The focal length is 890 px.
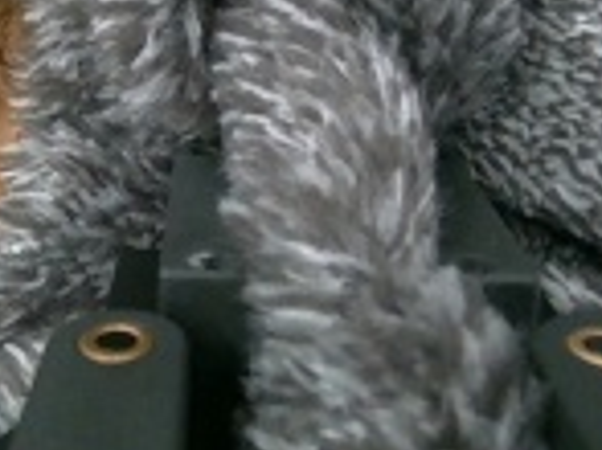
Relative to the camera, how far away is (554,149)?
10.0 cm

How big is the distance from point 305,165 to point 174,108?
19 mm

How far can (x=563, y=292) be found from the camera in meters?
0.097

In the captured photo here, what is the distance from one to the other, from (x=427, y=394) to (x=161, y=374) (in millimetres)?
20

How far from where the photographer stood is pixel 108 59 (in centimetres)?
8.9

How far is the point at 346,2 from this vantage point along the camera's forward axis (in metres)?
0.085

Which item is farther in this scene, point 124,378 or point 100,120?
point 100,120

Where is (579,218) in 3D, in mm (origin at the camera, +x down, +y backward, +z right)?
(-1, -99, 30)

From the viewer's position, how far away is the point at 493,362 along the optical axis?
2.78 inches

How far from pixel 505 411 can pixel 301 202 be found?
0.023 metres

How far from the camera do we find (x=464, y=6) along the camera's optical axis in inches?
3.64

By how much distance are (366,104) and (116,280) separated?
0.104ft

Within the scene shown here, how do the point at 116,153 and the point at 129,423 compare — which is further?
the point at 116,153

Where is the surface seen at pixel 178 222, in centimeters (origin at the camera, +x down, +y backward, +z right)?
(0.0, -8.4, -1.2)

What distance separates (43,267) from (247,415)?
0.109 ft

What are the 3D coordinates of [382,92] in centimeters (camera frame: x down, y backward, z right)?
(-1.2, -8.2, 0.7)

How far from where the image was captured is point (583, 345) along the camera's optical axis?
0.074 m

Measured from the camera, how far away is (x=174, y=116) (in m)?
0.091

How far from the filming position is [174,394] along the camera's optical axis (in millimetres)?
66

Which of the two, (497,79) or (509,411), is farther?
(497,79)
